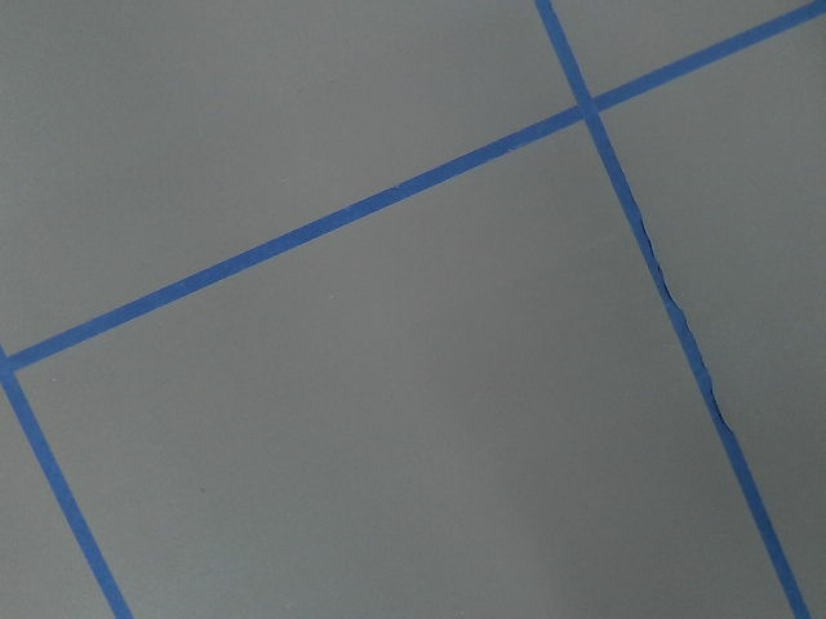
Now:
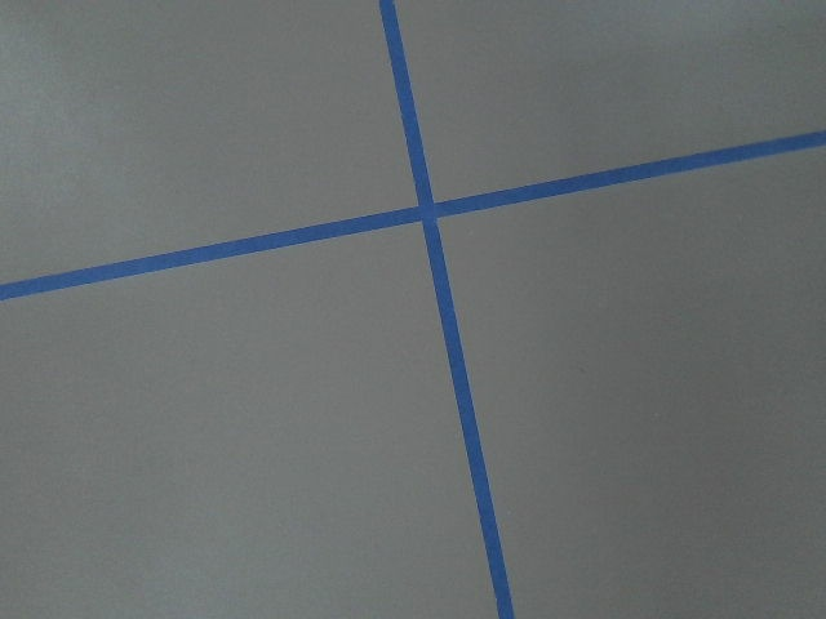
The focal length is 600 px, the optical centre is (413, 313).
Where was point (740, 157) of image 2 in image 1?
[318, 232]
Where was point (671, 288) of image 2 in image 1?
[277, 383]
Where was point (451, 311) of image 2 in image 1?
[57, 460]
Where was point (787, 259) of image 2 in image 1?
[390, 326]
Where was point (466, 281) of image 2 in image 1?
[65, 427]
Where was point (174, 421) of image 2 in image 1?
out of view
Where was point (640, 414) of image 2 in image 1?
[275, 515]
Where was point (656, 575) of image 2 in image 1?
out of view
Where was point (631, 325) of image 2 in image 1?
[245, 430]
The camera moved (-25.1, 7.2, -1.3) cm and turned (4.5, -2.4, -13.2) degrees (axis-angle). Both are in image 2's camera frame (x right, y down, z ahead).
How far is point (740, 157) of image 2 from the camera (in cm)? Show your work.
Same point in image 1: (318, 232)
Lens distortion: small
Without the rotation = (318, 232) rotated by (-4.5, 2.4, 13.2) degrees = (359, 263)
Parallax in x = 359 − 740 = -381 px
Pixels from centre = 359 − 413 = -54 px
Depth = (focal length × move right − pixels from centre × move ahead) / parallax = (600 × (-25.1) − (-54) × (-1.3)) / (-381) = (-15060 − 70.2) / (-381) = -15130.2 / (-381) = 39.7 cm
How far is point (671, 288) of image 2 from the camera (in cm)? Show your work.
Same point in image 1: (277, 383)
Lens distortion: small
Without the rotation = (277, 383) rotated by (-4.5, 2.4, 13.2) degrees = (284, 400)
Parallax in x = 284 − 671 = -387 px
Pixels from centre = 284 − 413 = -129 px
Depth = (focal length × move right − pixels from centre × move ahead) / parallax = (600 × (-25.1) − (-129) × (-1.3)) / (-387) = (-15060 − 167.7) / (-387) = -15227.7 / (-387) = 39.3 cm
